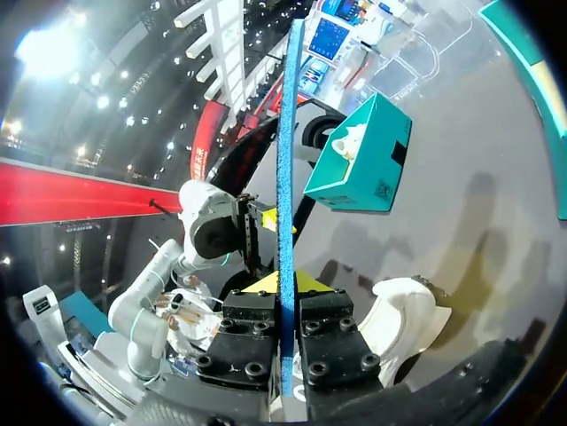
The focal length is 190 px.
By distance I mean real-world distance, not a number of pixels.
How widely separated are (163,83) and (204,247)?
6383mm

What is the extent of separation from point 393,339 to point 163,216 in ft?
24.318

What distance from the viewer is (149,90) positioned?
11.842ft

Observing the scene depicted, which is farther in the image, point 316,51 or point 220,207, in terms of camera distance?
point 316,51

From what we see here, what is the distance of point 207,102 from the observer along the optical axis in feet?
19.579

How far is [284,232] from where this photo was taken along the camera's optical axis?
3.30 inches

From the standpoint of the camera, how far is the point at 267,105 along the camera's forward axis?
261.90 inches

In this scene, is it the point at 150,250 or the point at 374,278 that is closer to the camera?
the point at 374,278

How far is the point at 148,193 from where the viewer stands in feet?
17.256

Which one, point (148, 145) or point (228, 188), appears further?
point (148, 145)

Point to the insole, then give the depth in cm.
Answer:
(285, 160), 8.3 cm

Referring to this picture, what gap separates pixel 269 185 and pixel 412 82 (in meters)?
3.139

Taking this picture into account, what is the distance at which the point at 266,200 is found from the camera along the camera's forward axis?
2.657 m

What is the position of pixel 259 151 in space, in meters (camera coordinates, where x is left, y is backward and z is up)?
(0.418, -2.693, 0.781)

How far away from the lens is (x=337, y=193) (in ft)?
1.577

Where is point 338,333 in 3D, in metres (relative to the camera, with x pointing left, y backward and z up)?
(-0.021, -0.062, -0.054)

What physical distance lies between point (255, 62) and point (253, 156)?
6387 millimetres

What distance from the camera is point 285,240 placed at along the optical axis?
0.275ft
